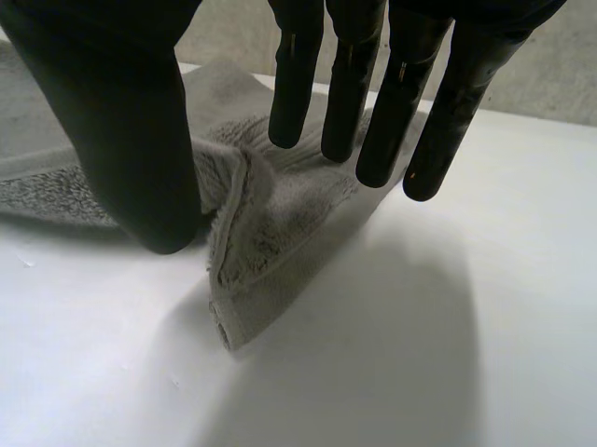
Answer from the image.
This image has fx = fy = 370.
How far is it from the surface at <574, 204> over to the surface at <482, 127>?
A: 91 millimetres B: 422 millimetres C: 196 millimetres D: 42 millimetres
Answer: C
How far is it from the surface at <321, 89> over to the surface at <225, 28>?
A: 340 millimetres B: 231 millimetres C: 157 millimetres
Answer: B
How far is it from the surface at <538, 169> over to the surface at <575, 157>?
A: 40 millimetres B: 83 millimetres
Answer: B
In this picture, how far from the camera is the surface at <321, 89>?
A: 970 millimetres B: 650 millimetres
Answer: B
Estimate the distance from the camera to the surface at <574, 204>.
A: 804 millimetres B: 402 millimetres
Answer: B
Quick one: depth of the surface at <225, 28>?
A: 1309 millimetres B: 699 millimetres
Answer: B
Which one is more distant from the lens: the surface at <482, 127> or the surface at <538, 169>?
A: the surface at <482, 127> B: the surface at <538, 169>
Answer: A
